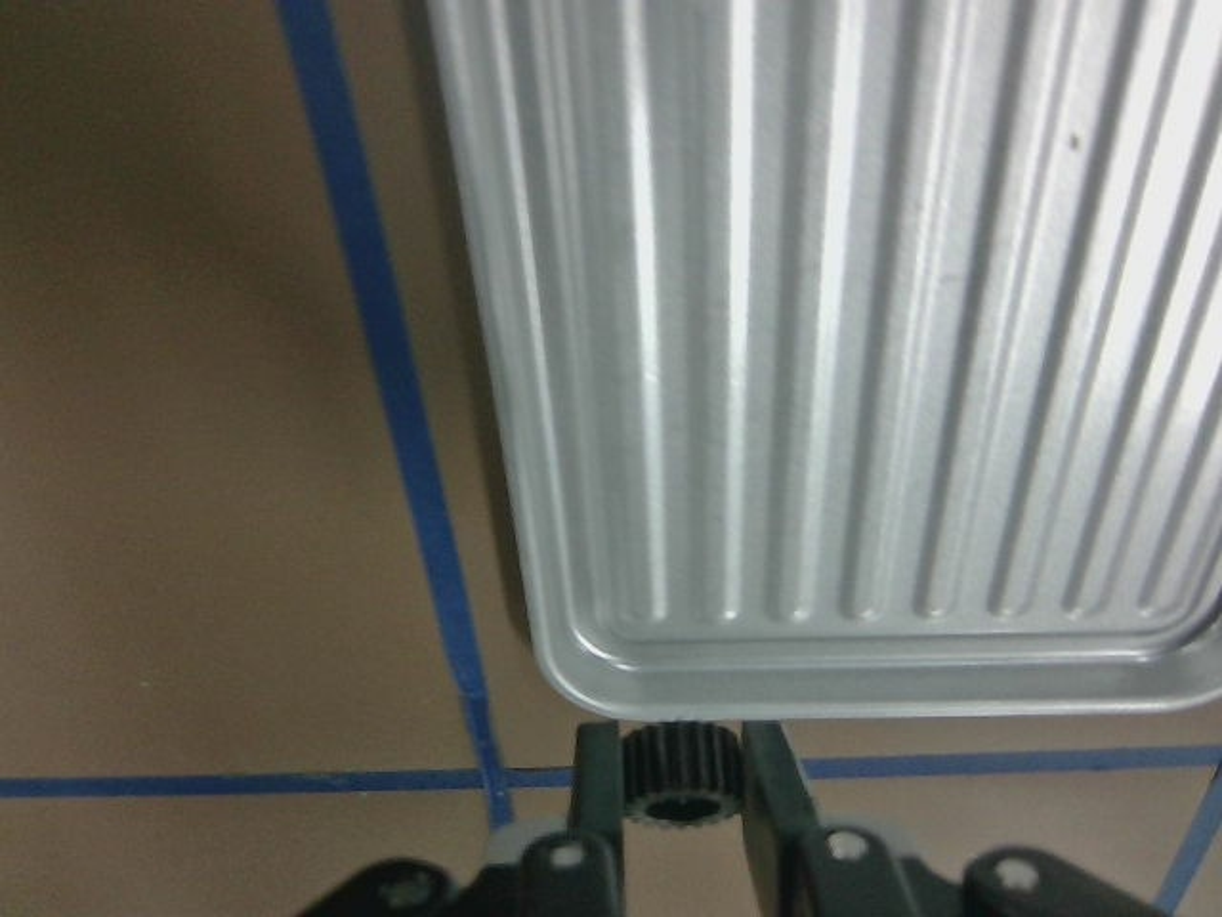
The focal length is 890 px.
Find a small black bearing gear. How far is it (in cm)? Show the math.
Pixel: (680, 765)
Opposite edges: (625, 774), (741, 774)
Span in pixels = 741 - 625 = 116 px
True span: about 1.8 cm
Depth = focal length * true span / span in pixels = 890 * 1.8 / 116 = 13.8 cm
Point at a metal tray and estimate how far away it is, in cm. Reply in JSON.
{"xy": [850, 304], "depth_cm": 22.3}
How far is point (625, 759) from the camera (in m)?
0.145
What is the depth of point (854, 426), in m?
0.241
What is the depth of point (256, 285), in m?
0.226
